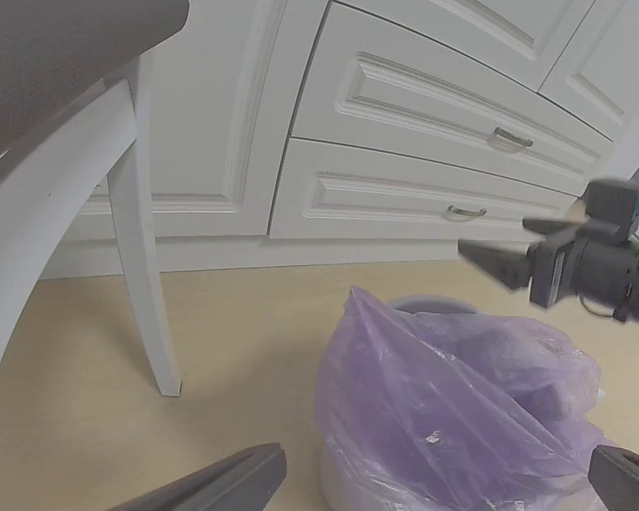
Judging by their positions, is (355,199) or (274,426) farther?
(355,199)

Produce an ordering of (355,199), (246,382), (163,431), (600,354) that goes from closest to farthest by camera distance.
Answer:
(163,431) < (246,382) < (355,199) < (600,354)

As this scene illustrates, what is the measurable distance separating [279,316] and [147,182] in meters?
0.361

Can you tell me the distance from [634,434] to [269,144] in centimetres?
93.6

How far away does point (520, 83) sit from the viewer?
469mm

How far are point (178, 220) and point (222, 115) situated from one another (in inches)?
6.77

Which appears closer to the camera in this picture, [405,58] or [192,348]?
[405,58]

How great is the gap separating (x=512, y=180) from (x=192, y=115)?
1.979 feet

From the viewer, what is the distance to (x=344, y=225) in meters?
0.616

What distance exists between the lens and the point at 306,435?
433mm

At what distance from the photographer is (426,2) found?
0.365 meters

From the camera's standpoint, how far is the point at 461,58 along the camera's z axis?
42.8 cm

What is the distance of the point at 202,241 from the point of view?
1.852 feet

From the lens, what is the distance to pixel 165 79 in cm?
37.9

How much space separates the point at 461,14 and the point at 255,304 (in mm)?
538

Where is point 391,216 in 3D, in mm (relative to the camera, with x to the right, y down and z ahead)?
(133, -75, 634)

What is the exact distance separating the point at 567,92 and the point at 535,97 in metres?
0.087

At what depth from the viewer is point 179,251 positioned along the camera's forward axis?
0.567m

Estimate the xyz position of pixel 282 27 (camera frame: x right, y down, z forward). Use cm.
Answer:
(-5.8, -26.0, 36.7)

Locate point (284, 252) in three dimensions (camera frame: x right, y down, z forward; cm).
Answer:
(-6.4, -0.6, 63.5)

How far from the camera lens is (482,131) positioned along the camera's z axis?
0.529 meters

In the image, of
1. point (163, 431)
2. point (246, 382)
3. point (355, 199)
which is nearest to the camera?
point (163, 431)

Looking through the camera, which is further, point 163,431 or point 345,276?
point 345,276
